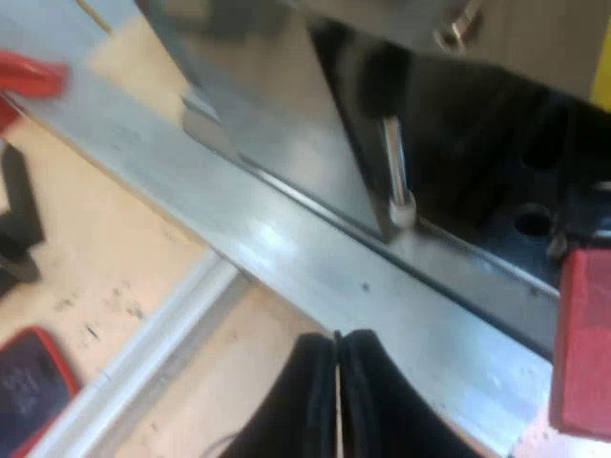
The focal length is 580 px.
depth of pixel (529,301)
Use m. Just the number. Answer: 0.290
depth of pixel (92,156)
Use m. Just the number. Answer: 0.408
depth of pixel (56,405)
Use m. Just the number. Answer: 0.360
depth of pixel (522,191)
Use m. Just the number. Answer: 0.312
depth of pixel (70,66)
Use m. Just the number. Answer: 0.440
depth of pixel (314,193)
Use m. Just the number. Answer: 0.343
